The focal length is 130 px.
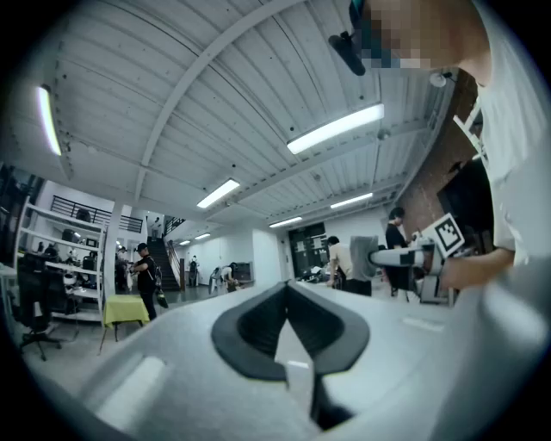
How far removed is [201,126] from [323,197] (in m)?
3.517

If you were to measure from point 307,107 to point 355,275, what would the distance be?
1.896 meters

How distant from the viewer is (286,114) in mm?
1418

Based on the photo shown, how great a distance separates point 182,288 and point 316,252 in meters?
5.545

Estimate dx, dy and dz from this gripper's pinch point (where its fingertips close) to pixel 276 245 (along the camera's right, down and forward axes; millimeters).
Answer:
(-234, 1040, 5079)

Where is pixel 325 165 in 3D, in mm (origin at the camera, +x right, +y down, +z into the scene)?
(886, -1093, 2528)

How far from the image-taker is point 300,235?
539.3 cm

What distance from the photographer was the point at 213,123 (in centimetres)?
136.2

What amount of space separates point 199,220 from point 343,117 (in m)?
4.364

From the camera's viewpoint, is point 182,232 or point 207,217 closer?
point 207,217

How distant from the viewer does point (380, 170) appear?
279.1 centimetres

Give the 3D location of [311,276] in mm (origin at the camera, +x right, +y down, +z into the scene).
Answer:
(496, 1014, 2096)

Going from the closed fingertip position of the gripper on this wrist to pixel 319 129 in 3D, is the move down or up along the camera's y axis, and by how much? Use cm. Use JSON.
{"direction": "up", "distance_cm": 105.6}

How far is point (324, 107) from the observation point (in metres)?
1.336

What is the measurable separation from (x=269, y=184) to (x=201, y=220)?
2.702 meters

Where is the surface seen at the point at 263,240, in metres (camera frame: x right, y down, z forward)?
(-0.681, 0.834, 4.705)

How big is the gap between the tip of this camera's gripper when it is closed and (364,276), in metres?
0.215

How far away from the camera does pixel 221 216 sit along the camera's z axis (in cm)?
422.9

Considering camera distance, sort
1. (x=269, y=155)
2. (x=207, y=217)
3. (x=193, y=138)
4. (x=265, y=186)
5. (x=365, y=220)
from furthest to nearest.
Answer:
(x=365, y=220) → (x=207, y=217) → (x=265, y=186) → (x=269, y=155) → (x=193, y=138)

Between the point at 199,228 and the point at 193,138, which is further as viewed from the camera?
the point at 199,228

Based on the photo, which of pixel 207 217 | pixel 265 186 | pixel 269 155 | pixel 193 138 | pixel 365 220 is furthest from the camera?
pixel 365 220

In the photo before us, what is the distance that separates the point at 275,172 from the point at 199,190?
183.7 centimetres

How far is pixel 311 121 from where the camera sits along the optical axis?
1.538m

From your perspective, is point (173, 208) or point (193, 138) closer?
point (193, 138)

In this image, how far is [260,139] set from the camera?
174.9 cm

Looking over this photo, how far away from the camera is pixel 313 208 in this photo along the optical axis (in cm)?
414.2

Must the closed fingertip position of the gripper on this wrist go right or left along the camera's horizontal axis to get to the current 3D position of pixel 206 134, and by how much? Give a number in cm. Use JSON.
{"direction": "left", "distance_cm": 107.7}
